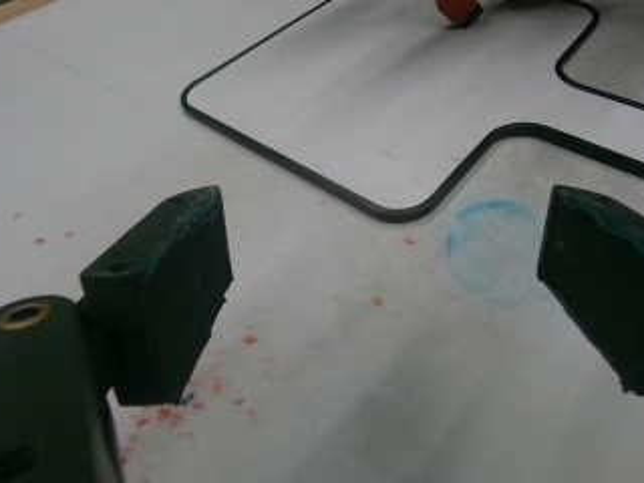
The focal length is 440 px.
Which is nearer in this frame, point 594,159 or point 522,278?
point 522,278

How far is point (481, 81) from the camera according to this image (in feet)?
0.714

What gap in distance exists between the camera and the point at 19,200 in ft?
0.707

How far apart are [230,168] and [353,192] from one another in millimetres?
63

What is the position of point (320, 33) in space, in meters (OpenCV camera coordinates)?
(0.000, -0.128, 0.270)

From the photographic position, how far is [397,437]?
0.412 feet

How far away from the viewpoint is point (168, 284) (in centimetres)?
8.2

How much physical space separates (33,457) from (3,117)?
273mm

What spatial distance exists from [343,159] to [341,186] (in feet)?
0.053

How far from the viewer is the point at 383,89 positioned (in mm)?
224

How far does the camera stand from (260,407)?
0.138 metres

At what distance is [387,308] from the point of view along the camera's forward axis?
15.2cm

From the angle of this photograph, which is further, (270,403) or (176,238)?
(270,403)

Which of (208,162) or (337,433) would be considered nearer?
(337,433)

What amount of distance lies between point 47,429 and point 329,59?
0.235 metres

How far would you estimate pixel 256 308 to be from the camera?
0.160 m

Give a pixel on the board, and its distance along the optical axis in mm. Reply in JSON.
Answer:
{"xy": [419, 91], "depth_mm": 219}

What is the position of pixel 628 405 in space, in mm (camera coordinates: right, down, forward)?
(90, 48, 120)
